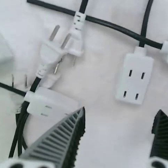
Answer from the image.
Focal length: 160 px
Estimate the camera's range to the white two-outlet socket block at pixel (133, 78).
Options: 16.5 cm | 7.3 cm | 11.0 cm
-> 16.5 cm
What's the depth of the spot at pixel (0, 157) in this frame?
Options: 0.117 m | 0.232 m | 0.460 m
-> 0.232 m
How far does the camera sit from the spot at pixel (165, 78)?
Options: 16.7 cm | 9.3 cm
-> 16.7 cm
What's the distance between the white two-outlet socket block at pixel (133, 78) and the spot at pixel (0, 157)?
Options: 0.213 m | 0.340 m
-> 0.213 m
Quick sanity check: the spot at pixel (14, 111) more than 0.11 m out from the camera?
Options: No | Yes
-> Yes
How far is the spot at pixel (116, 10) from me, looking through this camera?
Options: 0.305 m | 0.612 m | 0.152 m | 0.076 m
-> 0.152 m
